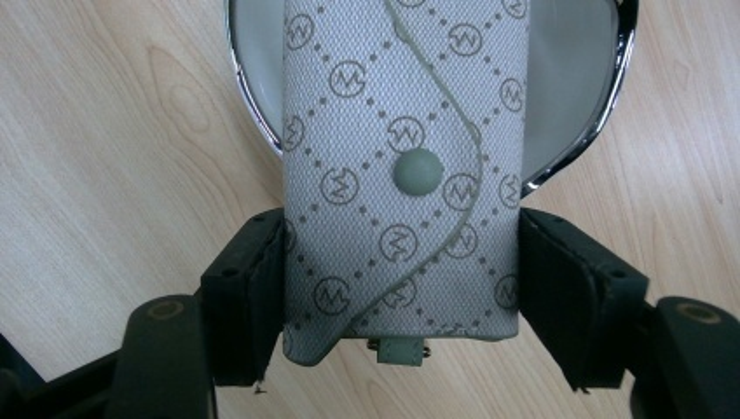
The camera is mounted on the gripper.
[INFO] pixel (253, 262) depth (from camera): 0.071 metres.
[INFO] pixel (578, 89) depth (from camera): 0.125 metres.
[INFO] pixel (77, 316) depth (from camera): 0.187 metres.
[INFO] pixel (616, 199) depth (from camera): 0.253 metres.
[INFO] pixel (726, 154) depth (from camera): 0.267 metres.
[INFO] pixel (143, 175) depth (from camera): 0.186 metres.
